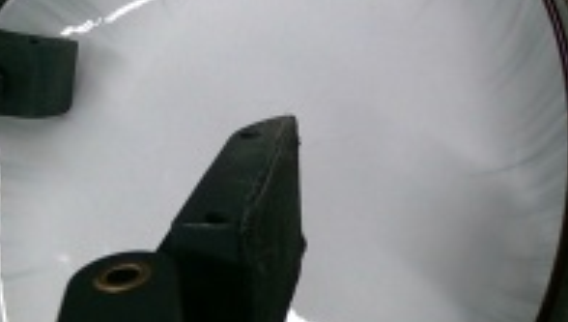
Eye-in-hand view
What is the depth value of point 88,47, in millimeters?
around 207 mm
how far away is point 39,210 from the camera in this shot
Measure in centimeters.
around 20.4 cm
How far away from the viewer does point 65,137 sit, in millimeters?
around 206 mm
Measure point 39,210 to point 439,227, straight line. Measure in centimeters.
around 12.4 cm
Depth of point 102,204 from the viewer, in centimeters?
around 20.3 cm
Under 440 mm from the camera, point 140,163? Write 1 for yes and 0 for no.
1
